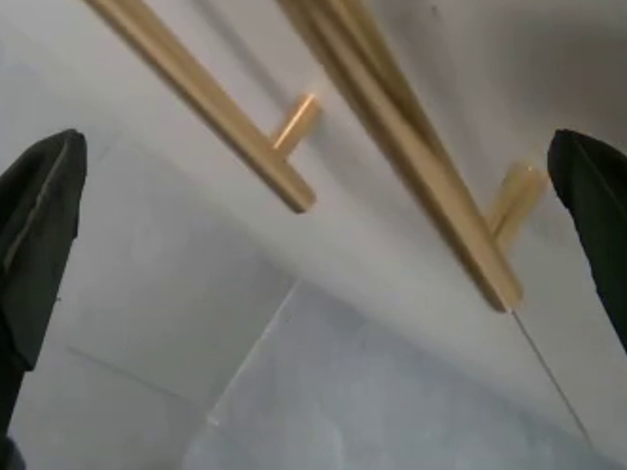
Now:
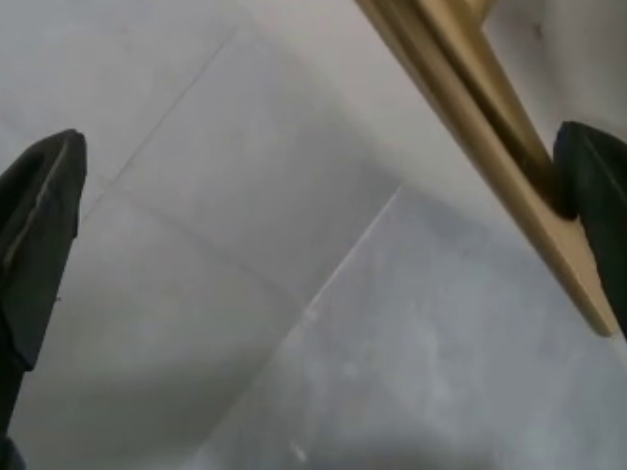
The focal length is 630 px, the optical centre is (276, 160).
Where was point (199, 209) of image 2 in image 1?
[84, 325]
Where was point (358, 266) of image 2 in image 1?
[261, 365]
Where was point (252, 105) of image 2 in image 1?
[136, 214]
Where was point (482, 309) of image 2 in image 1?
[383, 404]
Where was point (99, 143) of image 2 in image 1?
out of view
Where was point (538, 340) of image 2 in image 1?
[439, 433]
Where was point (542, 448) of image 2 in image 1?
out of view
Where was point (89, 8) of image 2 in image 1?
out of view
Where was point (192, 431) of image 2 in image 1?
out of view
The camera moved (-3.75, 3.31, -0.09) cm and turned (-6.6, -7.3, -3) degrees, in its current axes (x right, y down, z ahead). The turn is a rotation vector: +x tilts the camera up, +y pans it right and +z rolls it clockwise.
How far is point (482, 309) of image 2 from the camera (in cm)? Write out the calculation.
Match in image 1: (383, 404)
Lens distortion: small
With the camera's turn undone = (383, 404) rotated by (6.6, 7.3, 3) degrees = (451, 337)
Shift in x = 451 − 482 = -31 px
Pixels from centre = 451 − 276 = 175 px
Depth = (focal length × move right − pixels from centre × move ahead) ÷ shift = (630 × (-3.75) − 175 × (-0.09)) ÷ (-31) = (-2362.5 − (-15.75)) ÷ (-31) = -2346.75 ÷ (-31) = 75.7 cm
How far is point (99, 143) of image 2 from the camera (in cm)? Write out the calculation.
Match in image 1: out of view, so can't triangulate
Depth ≈ 59.2 cm
